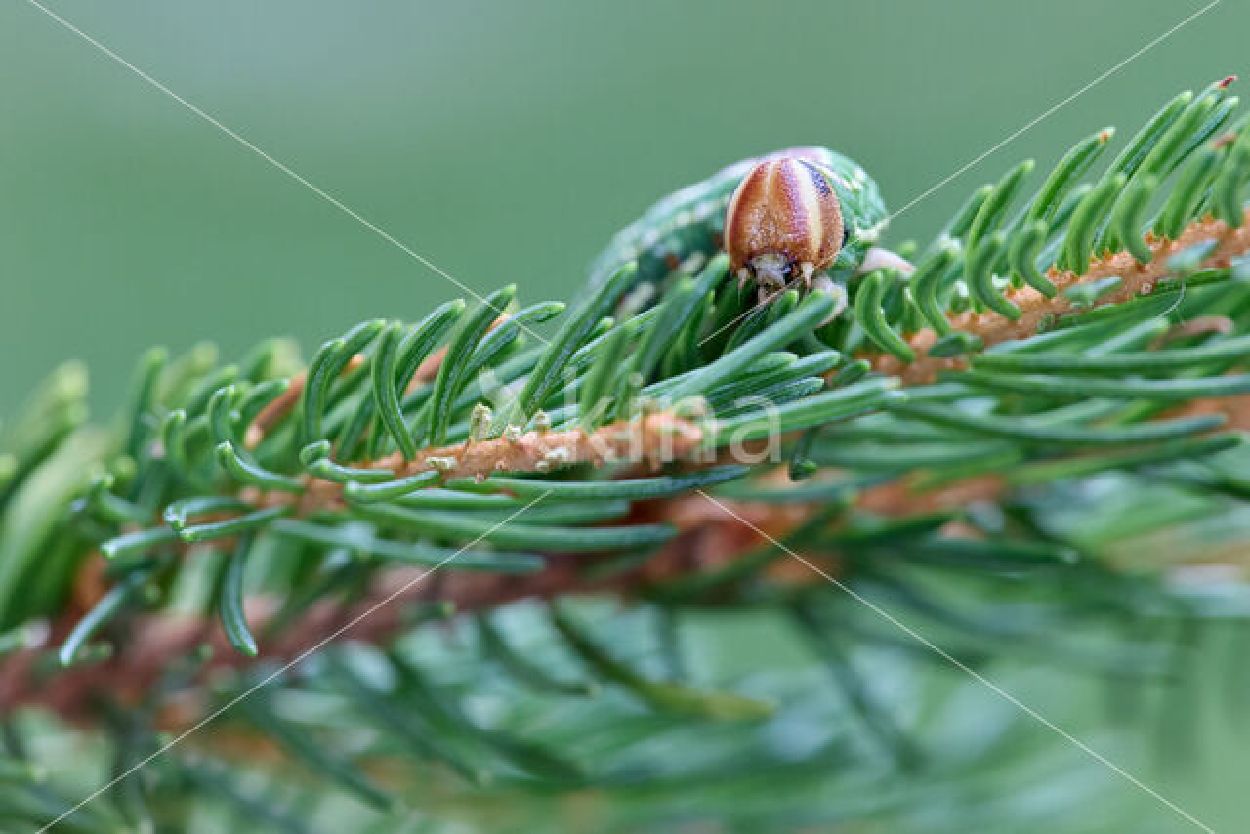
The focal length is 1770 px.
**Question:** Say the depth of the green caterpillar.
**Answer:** Around 7.9 centimeters.

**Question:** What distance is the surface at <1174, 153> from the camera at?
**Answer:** Around 6.8 centimeters.

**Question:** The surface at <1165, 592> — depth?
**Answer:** Around 8.5 centimeters.

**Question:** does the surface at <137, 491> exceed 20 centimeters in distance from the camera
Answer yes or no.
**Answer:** No.

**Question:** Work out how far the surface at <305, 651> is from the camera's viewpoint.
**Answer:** Around 8.2 centimeters.

